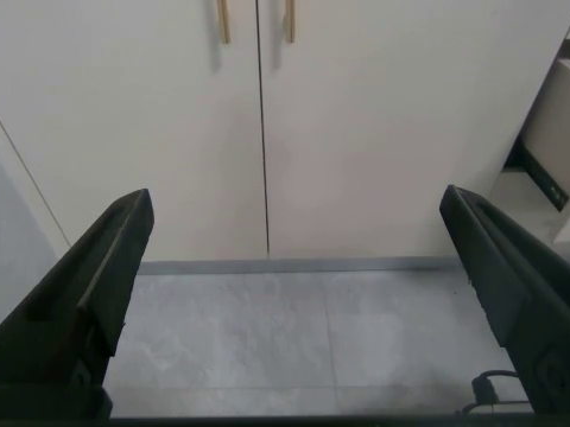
how far away is the spot at pixel column 268, row 173 from the camera in this shot Answer: Looks like 68.2 centimeters.
Find the depth of the cabinet doors at column 368, row 119. Answer: It's 61.4 centimeters away.
Please compute the straight-line distance between the spot at pixel column 268, row 173 and the cabinet doors at column 368, row 119. Answer: Best guess: 19.1 centimeters.
Distance of the spot at pixel column 491, row 165 from camera < 120 centimeters? Reply YES or NO. Answer: YES
What's the distance from my viewpoint to the spot at pixel column 298, row 61? Answer: Depth: 54.0 centimeters.
I want to know how far the spot at pixel column 500, row 138 is from the camera. Answer: I'd say 65.3 centimeters.
Not the pixel distance, the real one: how far is the spot at pixel column 374, row 332 from the spot at pixel column 321, row 267? Answer: Approximately 19.5 centimeters.
Are the camera and the spot at pixel column 321, row 267 separated by more than 200 centimeters? Reply YES or NO. Answer: NO
